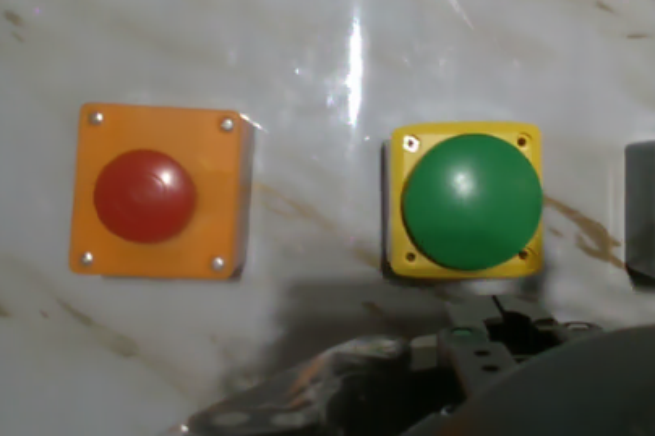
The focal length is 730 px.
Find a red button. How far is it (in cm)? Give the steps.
Pixel: (146, 195)
Endpoints: (94, 196), (195, 196)
Span in pixels = 195 - 94 = 101 px
Physical span ≈ 4.1 cm
Distance from the camera = focal length * physical span / span in pixels = 730 * 4.1 / 101 = 29.6 cm
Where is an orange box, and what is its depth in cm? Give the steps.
Pixel: (164, 156)
Endpoints: (156, 278), (166, 107)
Span in pixels = sqrt((166 - 156)^2 + (278 - 107)^2) = 171 px
Physical span ≈ 7.8 cm
Distance from the camera = focal length * physical span / span in pixels = 730 * 7.8 / 171 = 33.3 cm
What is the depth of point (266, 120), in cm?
40.0
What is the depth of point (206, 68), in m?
0.398
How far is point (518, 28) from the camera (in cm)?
40.9
